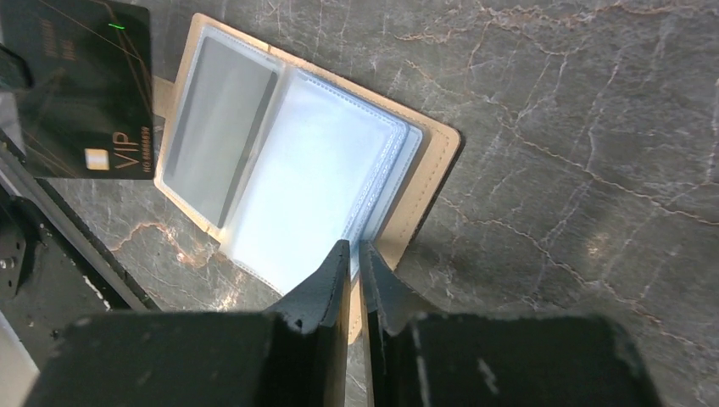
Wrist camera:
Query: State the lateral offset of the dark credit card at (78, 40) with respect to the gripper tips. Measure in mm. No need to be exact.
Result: 121 mm to the left
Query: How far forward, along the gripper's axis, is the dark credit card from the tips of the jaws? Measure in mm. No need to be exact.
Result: 74 mm
